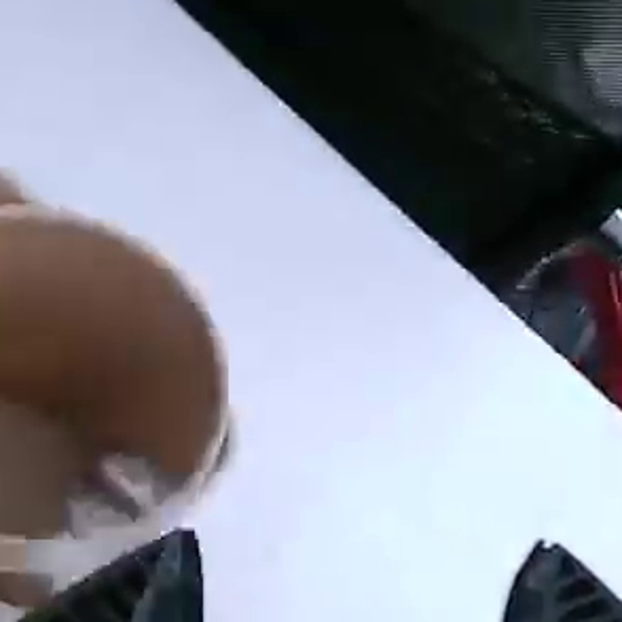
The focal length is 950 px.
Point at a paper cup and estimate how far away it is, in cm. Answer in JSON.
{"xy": [24, 350], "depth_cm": 31.5}
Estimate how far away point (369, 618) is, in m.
0.395
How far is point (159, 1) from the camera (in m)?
0.459
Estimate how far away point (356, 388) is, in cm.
43.1
